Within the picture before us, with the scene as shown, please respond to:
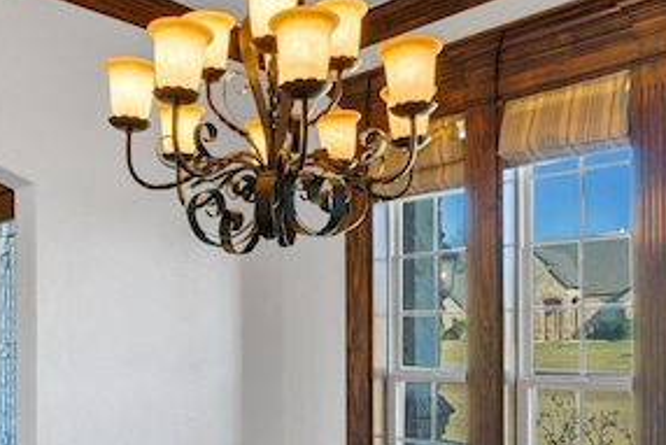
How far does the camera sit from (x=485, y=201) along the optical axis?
3.83 m

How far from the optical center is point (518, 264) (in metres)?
3.80

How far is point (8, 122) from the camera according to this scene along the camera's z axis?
3385 mm

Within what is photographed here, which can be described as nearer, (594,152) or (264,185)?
(264,185)

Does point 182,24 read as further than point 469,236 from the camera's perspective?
No

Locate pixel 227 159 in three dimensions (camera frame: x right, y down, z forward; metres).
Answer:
(-0.34, -0.19, 2.26)

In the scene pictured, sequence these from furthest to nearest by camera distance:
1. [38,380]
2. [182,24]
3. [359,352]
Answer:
[359,352], [38,380], [182,24]

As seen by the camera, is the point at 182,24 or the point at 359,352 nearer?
the point at 182,24

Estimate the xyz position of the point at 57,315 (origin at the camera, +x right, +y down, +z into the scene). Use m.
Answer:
(-1.38, 0.46, 3.42)

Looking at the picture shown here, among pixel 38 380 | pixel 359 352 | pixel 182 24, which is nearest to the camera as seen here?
pixel 182 24

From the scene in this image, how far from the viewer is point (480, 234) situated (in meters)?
3.82

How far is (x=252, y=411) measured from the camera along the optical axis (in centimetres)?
436

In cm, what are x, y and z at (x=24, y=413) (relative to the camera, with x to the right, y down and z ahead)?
(-154, 95, 332)

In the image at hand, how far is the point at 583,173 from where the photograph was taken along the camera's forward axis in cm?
369

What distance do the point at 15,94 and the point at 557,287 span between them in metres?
2.81

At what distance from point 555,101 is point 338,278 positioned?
1514 mm

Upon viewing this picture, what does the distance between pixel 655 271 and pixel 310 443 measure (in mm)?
2210

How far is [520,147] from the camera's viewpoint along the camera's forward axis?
12.3 ft

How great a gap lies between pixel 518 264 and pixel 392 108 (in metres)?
1.92

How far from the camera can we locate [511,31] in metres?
3.85

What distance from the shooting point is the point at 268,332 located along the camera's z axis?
4.55 meters

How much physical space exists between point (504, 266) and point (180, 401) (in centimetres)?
190

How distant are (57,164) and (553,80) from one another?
2.46 meters
